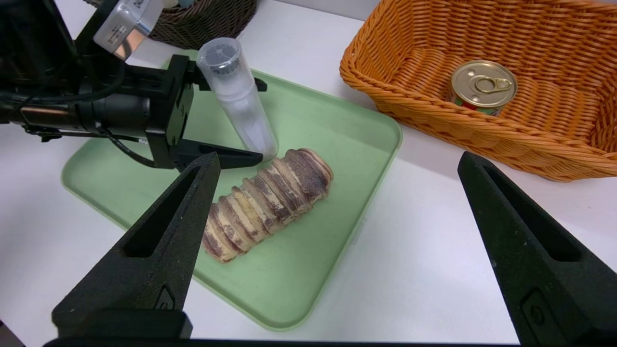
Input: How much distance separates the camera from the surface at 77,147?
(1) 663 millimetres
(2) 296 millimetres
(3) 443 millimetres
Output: (3)
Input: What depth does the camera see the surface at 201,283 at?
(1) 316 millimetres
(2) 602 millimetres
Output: (1)
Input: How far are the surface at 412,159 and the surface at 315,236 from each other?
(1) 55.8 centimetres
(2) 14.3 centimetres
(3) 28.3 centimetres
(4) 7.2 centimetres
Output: (2)
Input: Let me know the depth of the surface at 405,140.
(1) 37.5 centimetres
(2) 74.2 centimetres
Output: (1)
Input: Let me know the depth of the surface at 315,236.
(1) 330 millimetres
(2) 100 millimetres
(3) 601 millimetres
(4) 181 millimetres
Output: (1)
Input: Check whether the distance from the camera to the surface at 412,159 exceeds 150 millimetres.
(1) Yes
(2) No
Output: (1)
